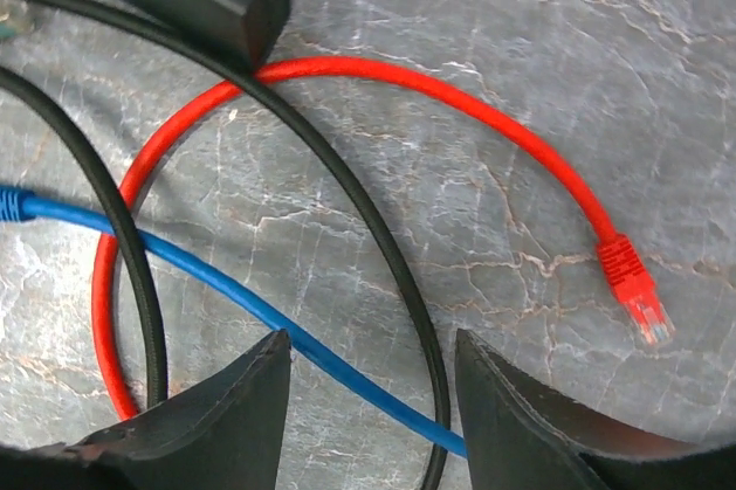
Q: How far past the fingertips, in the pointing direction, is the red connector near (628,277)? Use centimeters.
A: 3.2 cm from the fingertips.
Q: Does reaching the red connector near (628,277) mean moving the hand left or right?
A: Hmm, right.
